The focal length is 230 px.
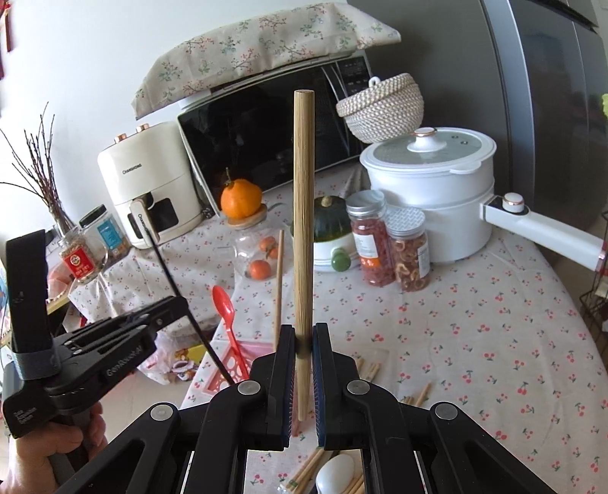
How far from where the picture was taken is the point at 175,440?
0.061 m

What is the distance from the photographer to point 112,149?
0.528 metres

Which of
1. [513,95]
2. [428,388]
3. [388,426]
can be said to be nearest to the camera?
[388,426]

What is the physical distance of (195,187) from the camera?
0.691 meters

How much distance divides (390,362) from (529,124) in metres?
0.529

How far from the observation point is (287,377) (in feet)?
0.294

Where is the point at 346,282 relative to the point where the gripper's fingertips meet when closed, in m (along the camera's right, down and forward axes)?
(0.071, 0.011, 0.356)

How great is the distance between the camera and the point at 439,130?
1.503 feet

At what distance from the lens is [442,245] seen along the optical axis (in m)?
0.404

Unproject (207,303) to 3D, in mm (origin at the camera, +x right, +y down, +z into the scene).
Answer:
(-265, 130, 727)

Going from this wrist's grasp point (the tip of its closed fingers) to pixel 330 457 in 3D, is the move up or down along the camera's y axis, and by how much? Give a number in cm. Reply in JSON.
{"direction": "down", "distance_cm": 18.4}

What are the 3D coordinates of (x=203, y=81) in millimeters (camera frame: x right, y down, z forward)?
(-199, -341, 448)

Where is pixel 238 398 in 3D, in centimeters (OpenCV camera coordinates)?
(-2.0, 4.2, 7.4)

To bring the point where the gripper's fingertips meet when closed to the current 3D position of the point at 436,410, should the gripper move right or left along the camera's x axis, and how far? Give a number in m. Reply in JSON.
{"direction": "right", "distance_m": 0.036}

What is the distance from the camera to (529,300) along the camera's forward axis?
31.2 cm

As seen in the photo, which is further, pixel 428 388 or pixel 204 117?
pixel 204 117

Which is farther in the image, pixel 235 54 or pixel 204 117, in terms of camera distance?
pixel 204 117

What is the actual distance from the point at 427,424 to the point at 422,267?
1.165ft

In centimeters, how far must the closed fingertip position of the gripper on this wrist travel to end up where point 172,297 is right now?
15.0

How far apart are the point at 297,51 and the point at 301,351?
592mm

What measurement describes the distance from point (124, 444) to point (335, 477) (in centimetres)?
25.5

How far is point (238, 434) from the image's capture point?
0.200 feet

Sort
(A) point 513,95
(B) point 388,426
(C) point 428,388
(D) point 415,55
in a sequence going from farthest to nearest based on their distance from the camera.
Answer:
(D) point 415,55 → (A) point 513,95 → (C) point 428,388 → (B) point 388,426

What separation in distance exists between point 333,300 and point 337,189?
0.356 meters

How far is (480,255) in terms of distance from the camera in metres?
0.422

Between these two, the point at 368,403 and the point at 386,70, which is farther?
the point at 386,70

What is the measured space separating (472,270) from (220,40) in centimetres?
64.1
